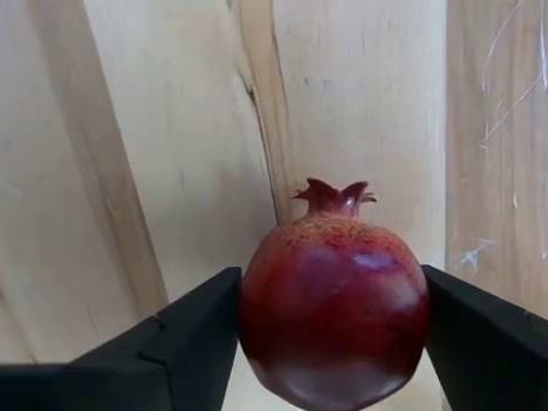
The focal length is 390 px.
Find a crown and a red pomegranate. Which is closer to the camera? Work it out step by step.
Crown: at (331, 196), depth ≈ 9.9 cm
Red pomegranate: at (334, 309), depth ≈ 7.6 cm
Depths: 7.6 < 9.9
Closer: red pomegranate
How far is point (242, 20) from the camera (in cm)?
9.5
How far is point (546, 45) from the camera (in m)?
0.11
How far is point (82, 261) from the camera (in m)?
0.11
